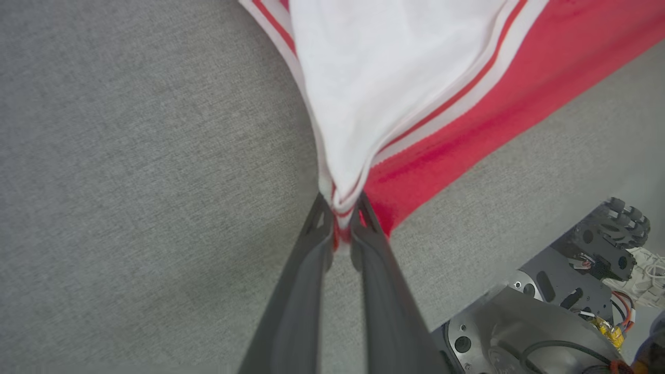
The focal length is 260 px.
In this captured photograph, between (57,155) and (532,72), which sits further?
(532,72)

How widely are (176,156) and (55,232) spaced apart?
0.234 feet

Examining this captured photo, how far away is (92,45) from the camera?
12.0 cm

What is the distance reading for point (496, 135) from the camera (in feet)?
0.537

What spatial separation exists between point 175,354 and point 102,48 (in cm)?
16.6

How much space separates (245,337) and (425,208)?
13.2 centimetres

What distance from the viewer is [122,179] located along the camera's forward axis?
125 mm

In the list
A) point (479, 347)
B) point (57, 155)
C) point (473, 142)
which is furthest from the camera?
point (479, 347)

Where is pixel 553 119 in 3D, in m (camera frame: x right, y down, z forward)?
(0.161, -0.043, 0.178)

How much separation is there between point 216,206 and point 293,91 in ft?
0.245

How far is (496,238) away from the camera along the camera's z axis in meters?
0.176

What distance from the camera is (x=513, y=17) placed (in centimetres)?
14.9

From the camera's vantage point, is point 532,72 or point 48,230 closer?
point 48,230

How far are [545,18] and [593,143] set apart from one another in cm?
10.8

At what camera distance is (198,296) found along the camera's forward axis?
13.5 centimetres

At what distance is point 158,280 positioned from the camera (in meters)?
0.131

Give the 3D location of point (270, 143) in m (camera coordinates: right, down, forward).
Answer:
(-0.033, -0.019, 0.138)

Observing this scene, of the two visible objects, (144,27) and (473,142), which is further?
(473,142)

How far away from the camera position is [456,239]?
16.8cm

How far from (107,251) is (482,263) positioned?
8.99 inches

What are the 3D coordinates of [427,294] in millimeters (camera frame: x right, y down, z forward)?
(65, 78, 168)

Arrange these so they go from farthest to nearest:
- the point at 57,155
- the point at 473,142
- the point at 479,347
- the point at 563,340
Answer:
the point at 479,347
the point at 563,340
the point at 473,142
the point at 57,155

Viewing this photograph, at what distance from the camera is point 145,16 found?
0.124m
